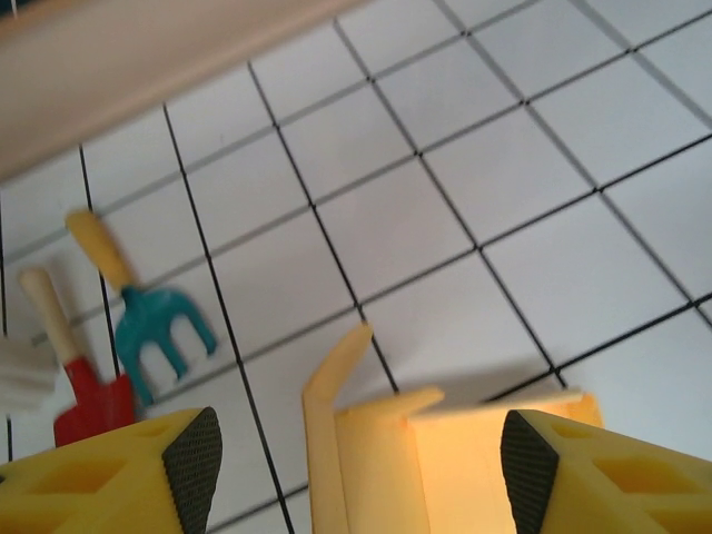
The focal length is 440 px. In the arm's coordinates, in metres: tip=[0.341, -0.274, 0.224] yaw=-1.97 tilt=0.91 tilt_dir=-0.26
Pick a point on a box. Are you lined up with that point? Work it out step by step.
Box: pixel (445, 467)
Going straight down, the gripper lands at: (415, 459)
Error right in the image ≈ 0.018 m
Error up in the image ≈ -0.004 m
Image right, in the arm's axes = (cos(yaw), sin(yaw)) = (cos(-1.97), sin(-1.97)) = (-0.389, -0.921)
Image up, in the arm's axes = (-sin(yaw), cos(yaw)) = (0.921, -0.389)
Move = error right × image right + error up × image up = 0.018 × (-0.389, -0.921) + (-0.004) × (0.921, -0.389) = (-0.011, -0.015) m
New position = tip + move = (0.341, -0.274) + (-0.011, -0.015) = (0.330, -0.289) m
Distance to move = √((-0.011)² + (-0.015)²) = 0.019 m
Lined up (within 0.02 m)? 0.019 < 0.02, so yes
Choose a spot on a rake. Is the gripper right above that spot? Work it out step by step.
Rake: pixel (162, 334)
Going straight down, the gripper lands at: (415, 459)
Error right in the image ≈ -0.196 m
Error up in the image ≈ 0.093 m
Image right, in the arm's axes = (cos(yaw), sin(yaw)) = (cos(-1.97), sin(-1.97)) = (-0.389, -0.921)
Image up, in the arm's axes = (-sin(yaw), cos(yaw)) = (0.921, -0.389)
Move = error right × image right + error up × image up = -0.196 × (-0.389, -0.921) + 0.093 × (0.921, -0.389) = (0.162, 0.144) m
New position = tip + move = (0.341, -0.274) + (0.162, 0.144) = (0.503, -0.130) m
Distance to move = √(0.162² + 0.144²) = 0.217 m
Lined up (within 0.02 m)? 0.217 ≥ 0.02, so no
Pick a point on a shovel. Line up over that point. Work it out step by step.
Shovel: pixel (85, 389)
Going straight down, the gripper lands at: (415, 459)
Error right in the image ≈ -0.252 m
Error up in the image ≈ 0.050 m
Image right, in the arm's axes = (cos(yaw), sin(yaw)) = (cos(-1.97), sin(-1.97)) = (-0.389, -0.921)
Image up, in the arm's axes = (-sin(yaw), cos(yaw)) = (0.921, -0.389)
Move = error right × image right + error up × image up = -0.252 × (-0.389, -0.921) + 0.050 × (0.921, -0.389) = (0.144, 0.213) m
New position = tip + move = (0.341, -0.274) + (0.144, 0.213) = (0.485, -0.061) m
Distance to move = √(0.144² + 0.213²) = 0.257 m
Already lined up (within 0.02 m)? 0.257 ≥ 0.02, so no
